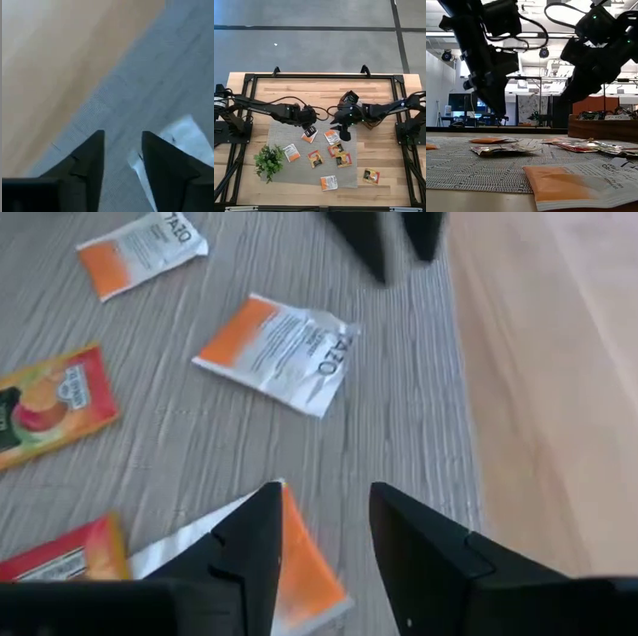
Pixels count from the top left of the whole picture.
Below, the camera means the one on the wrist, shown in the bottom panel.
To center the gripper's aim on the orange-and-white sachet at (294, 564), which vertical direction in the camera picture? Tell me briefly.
Down, in the camera frame.

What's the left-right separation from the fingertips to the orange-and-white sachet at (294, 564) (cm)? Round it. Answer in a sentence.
It's 1 centimeter left.

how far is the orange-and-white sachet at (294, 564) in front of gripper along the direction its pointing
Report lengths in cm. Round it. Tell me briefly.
The orange-and-white sachet at (294, 564): 4 centimeters.

